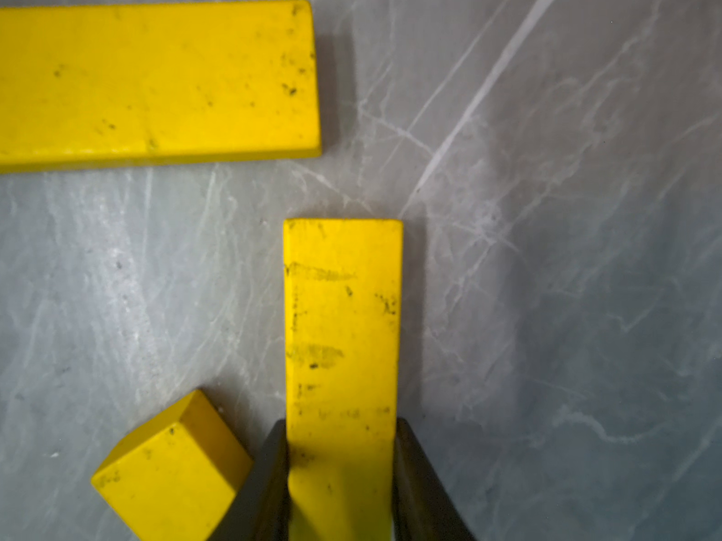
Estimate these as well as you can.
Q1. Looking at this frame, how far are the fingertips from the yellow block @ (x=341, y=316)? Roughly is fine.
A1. I estimate 0.04 meters.

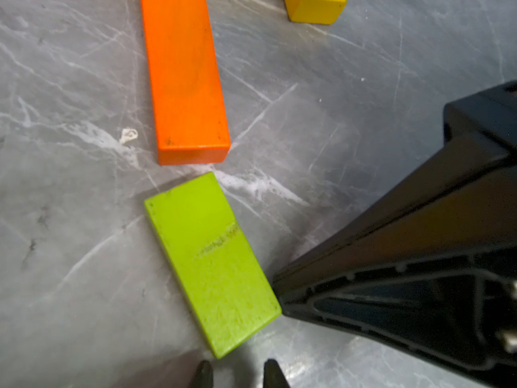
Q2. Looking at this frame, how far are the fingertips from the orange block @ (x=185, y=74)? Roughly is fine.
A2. I estimate 0.11 meters.

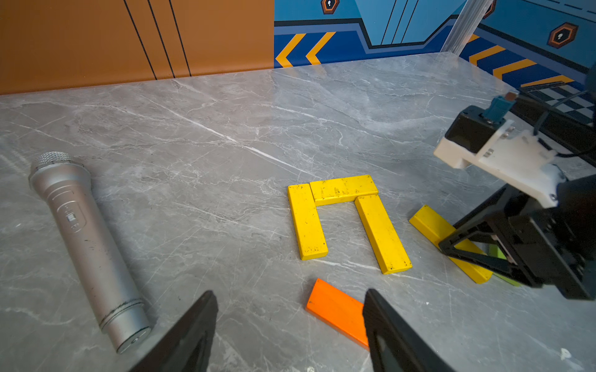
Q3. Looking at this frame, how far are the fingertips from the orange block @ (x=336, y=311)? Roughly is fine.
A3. I estimate 0.13 meters.

